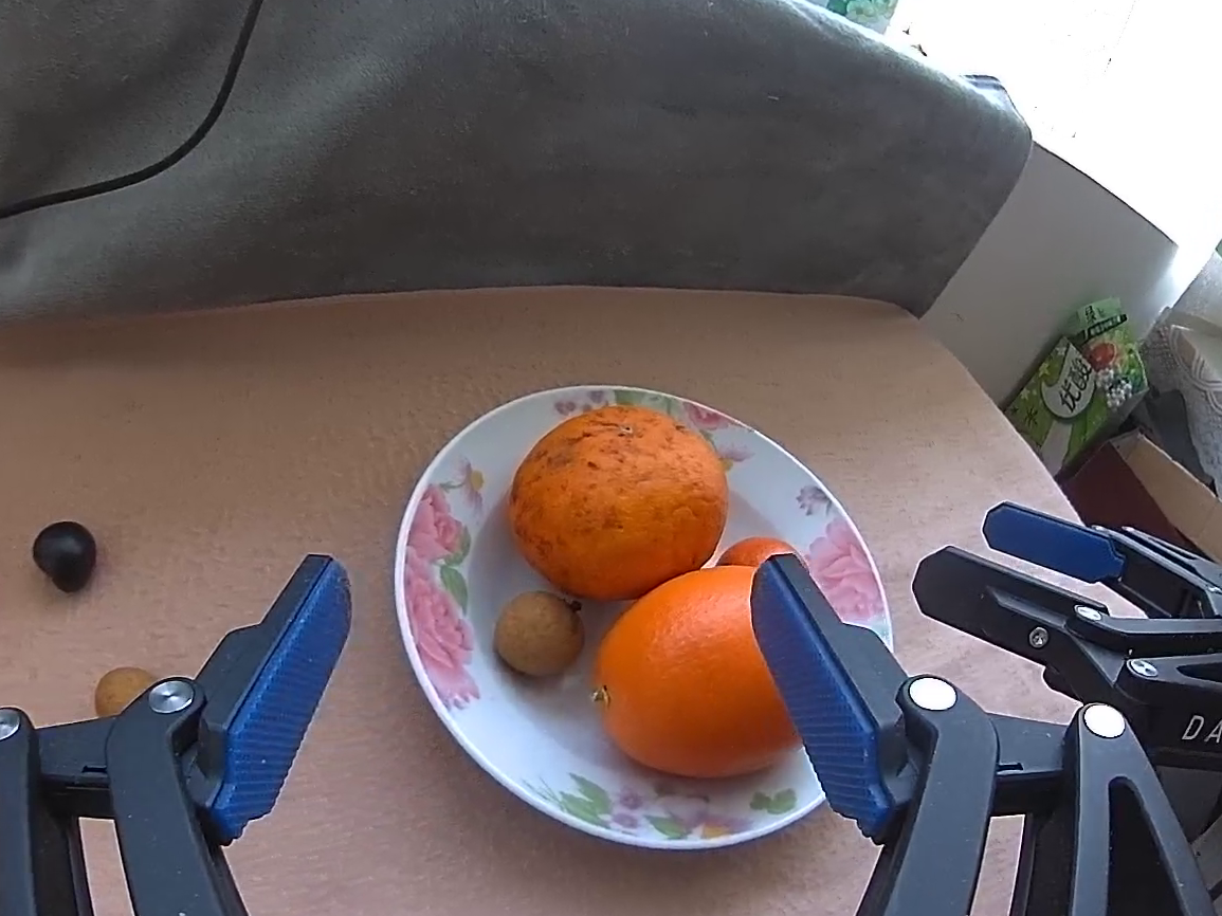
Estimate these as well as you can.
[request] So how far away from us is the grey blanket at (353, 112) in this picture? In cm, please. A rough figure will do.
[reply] 22
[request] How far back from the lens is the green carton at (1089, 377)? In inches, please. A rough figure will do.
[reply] 23
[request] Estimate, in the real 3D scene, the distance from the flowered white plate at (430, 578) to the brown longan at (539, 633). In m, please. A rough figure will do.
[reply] 0.04
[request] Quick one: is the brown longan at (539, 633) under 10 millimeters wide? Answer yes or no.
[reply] no
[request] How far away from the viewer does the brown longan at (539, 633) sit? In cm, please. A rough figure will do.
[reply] 19
